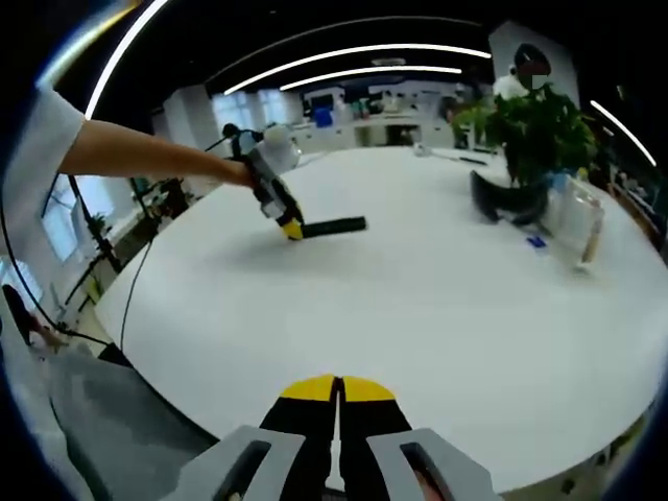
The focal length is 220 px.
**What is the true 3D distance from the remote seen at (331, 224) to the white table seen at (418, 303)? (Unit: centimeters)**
My estimate is 22.0 centimeters.

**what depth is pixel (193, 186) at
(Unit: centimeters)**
Depth: 273.3 centimeters.

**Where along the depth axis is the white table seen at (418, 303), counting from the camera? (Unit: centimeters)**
25.6 centimeters.

